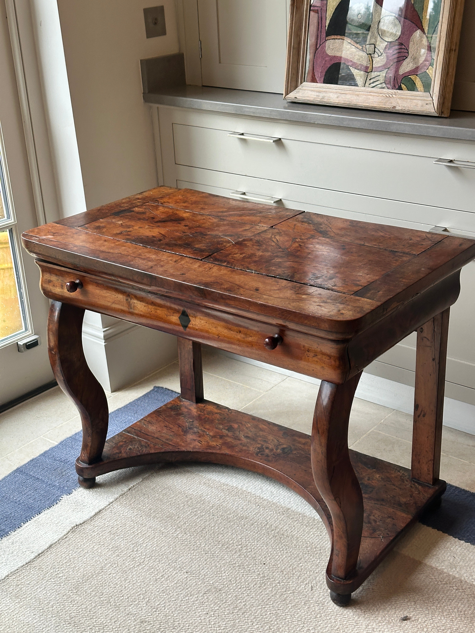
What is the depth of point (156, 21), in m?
2.605
